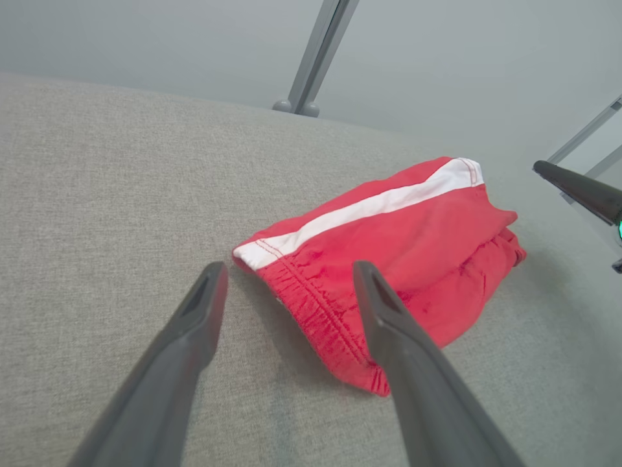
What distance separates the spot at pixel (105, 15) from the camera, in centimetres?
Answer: 45.7 cm
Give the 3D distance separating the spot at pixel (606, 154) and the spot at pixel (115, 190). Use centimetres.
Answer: 138.7 cm
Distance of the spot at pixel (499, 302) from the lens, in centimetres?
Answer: 29.1 cm
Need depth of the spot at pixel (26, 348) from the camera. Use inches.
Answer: 5.3 in
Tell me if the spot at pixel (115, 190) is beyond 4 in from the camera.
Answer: yep
